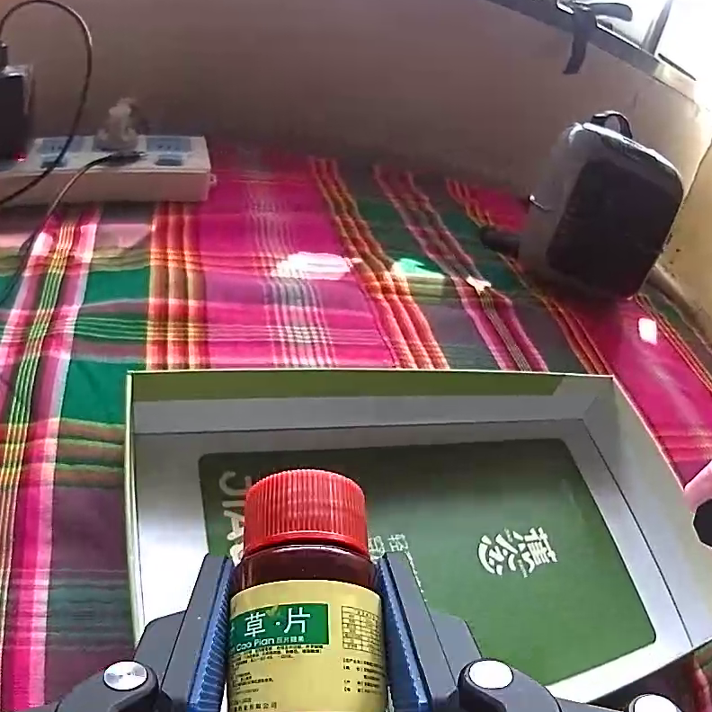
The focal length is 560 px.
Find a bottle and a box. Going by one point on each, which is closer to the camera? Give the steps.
Bottle: pixel (304, 633), depth ≈ 8.9 cm
Box: pixel (538, 515), depth ≈ 23.5 cm
Compare the depths: 8.9 < 23.5
Answer: bottle
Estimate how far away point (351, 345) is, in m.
0.289
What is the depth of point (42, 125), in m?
0.428
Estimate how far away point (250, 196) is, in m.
0.388
